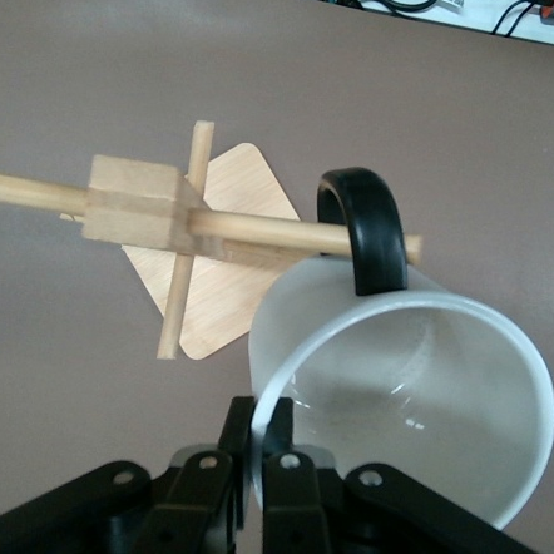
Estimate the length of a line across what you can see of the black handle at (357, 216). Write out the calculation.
Real size ≈ 4.2 cm
Endpoints: (347, 168), (375, 294)
Size in the image = √((375 - 347)² + (294 - 168)²) = 129 px
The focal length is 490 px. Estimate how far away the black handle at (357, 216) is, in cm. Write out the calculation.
Distance = focal length × real size / size in the image = 490 × 4.2 / 129 = 16.0 cm
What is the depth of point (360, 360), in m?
0.22
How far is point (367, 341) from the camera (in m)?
0.22
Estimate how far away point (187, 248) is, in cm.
17.0
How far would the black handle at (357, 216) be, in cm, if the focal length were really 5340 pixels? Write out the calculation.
Distance = focal length × real size / size in the image = 5340 × 4.2 / 129 = 173.9 cm
